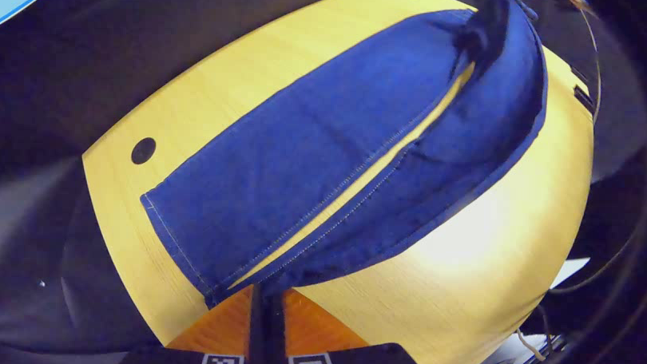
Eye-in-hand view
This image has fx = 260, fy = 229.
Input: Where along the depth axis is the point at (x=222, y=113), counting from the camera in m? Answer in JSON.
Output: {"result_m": 0.372}
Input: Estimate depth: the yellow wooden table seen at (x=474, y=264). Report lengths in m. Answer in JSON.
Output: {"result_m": 0.248}
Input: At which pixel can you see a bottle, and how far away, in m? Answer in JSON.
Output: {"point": null, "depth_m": null}
